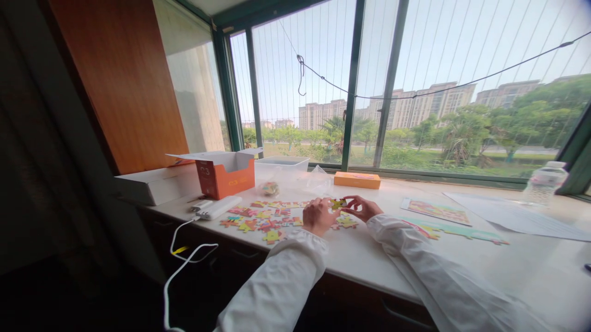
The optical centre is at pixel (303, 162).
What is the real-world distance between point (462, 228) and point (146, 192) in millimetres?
1085

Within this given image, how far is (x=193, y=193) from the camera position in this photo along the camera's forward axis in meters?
0.663

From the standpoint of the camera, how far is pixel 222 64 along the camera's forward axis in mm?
1011

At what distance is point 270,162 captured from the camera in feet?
3.721

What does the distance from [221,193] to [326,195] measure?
0.449m

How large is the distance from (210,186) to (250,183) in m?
0.175

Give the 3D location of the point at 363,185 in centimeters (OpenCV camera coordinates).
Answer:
(30.5, 15.1, 73.9)

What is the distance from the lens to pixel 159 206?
0.578 m

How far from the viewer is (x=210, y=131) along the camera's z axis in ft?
6.417

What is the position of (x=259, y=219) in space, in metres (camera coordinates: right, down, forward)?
(-0.140, 0.240, 0.473)

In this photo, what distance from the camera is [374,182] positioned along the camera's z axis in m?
0.727

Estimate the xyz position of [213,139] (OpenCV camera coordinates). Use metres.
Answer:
(-1.155, -0.413, 1.891)

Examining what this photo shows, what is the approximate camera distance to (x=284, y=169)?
2.412 feet

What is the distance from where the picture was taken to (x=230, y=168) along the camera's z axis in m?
0.764

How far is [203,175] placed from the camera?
1.987 feet

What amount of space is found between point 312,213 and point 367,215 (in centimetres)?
15.3

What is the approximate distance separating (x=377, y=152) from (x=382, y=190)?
346 millimetres

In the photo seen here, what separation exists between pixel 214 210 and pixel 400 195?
2.507 feet
